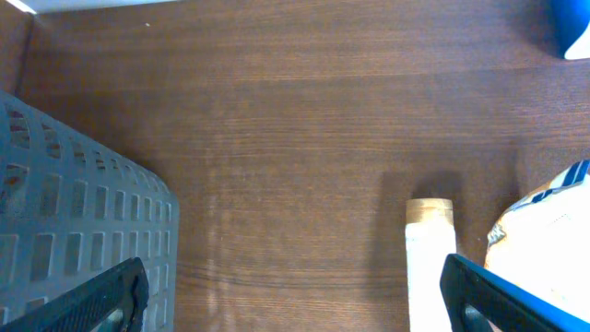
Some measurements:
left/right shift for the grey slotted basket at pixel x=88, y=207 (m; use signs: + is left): +0.151
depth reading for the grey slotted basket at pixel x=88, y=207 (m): 0.218
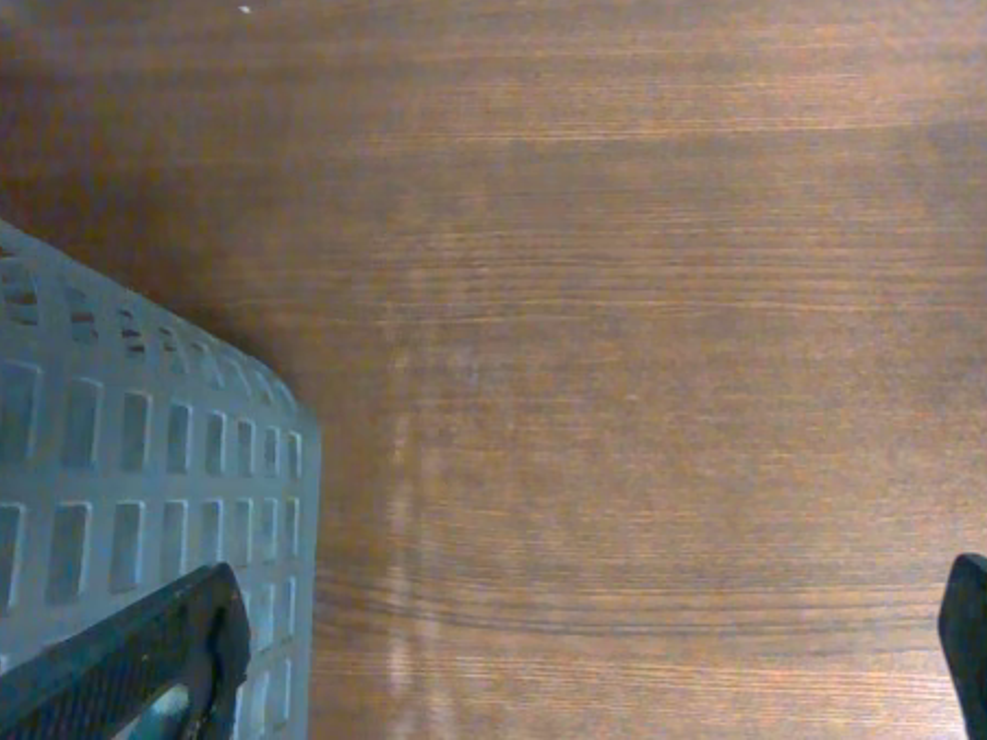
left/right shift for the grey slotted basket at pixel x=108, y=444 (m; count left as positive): +0.152
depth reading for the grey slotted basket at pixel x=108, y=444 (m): 0.218
